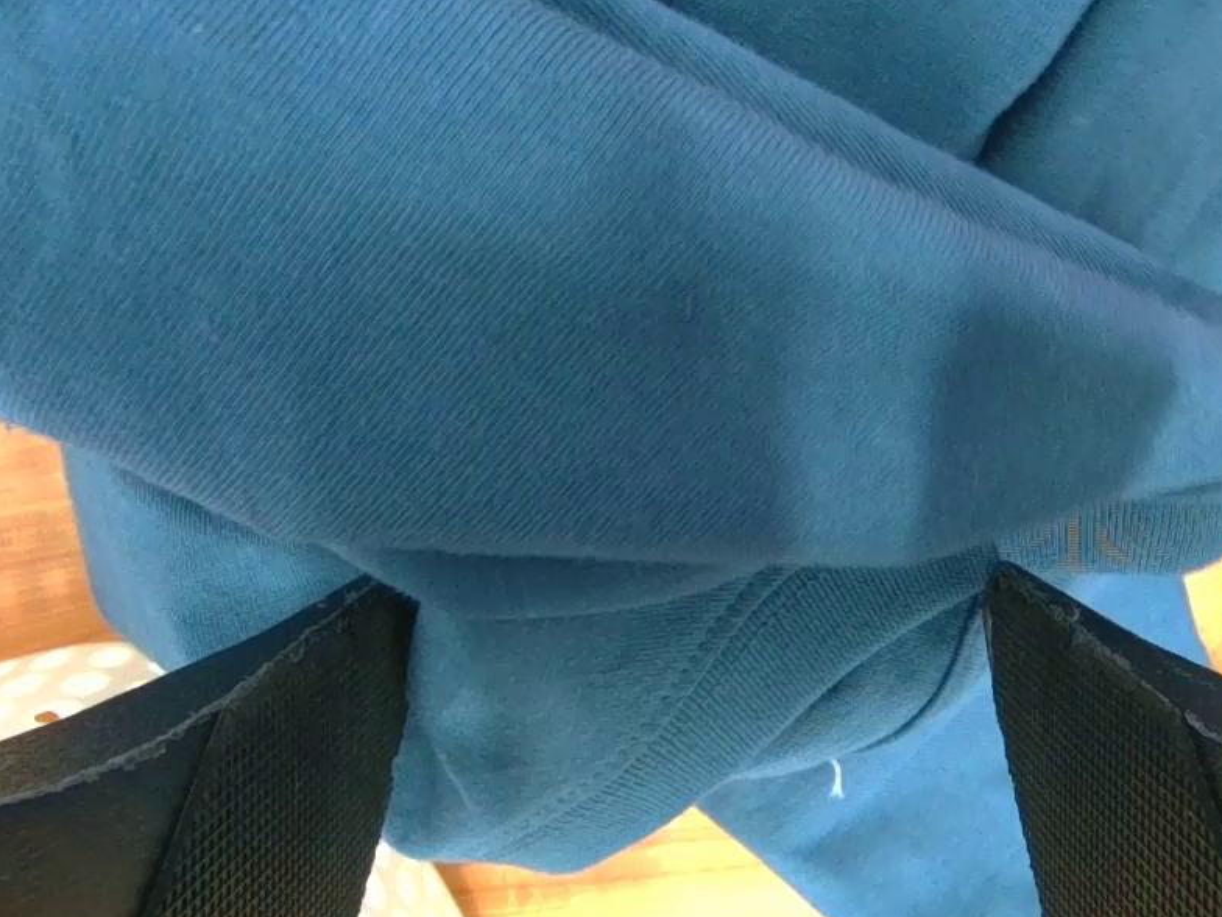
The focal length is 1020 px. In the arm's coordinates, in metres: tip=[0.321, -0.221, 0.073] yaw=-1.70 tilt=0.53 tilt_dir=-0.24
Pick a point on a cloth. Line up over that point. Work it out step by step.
Cloth: pixel (650, 265)
Spot straight below the gripper: (704, 586)
Offset right in the picture ~ -0.008 m
Offset up in the picture ~ 0.053 m
Picture right, in the arm's axes = (cos(yaw), sin(yaw)) = (cos(-1.70), sin(-1.70)) = (-0.129, -0.992)
Picture up, in the arm's axes = (-sin(yaw), cos(yaw)) = (0.992, -0.129)
Move = offset right * picture right + offset up * picture up = -0.008 * (-0.129, -0.992) + 0.053 * (0.992, -0.129) = (0.054, 0.001) m
New position = tip + move = (0.321, -0.221) + (0.054, 0.001) = (0.375, -0.220) m
Length of the move = sqrt(0.054**2 + 0.001**2) = 0.054 m
Lined up to begin with (within 0.02 m)? 0.054 >= 0.02, so no
